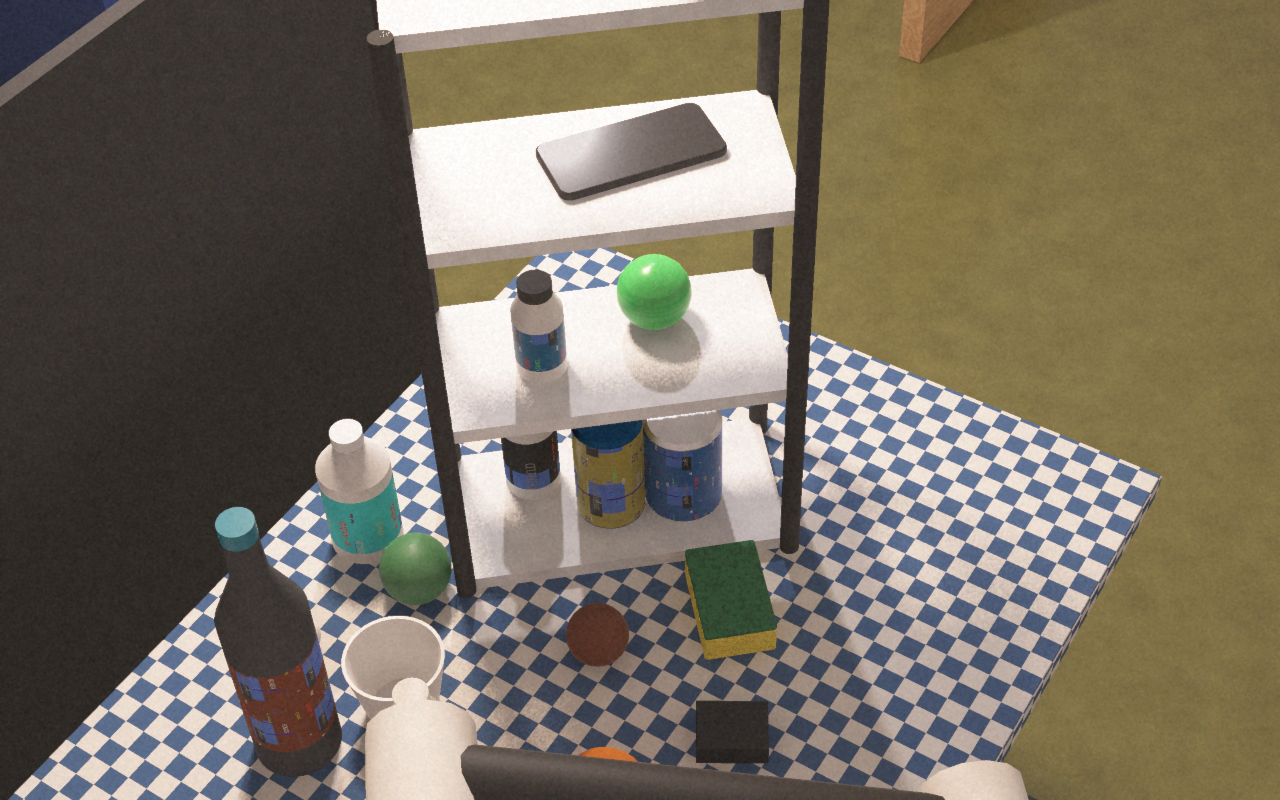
In camera coordinates, the can at x=683, y=464 has a depth of 1.70 meters.
Seen from the camera, the ball at x=654, y=292 lies at a depth of 1.61 meters.
Between the spot at pixel x=367, y=421 and the spot at pixel x=583, y=434, the one closer to the camera is the spot at pixel x=583, y=434.
In the real scene, the bottle at x=358, y=494 and the can at x=683, y=464 are separated by 0.30 meters, point to point.
Of the bottle at x=358, y=494 and the spot at pixel x=542, y=16, the more distant from the viewpoint is the bottle at x=358, y=494.
Depth comparison of the spot at pixel x=634, y=257 and the spot at pixel x=753, y=719: the farther is the spot at pixel x=634, y=257.
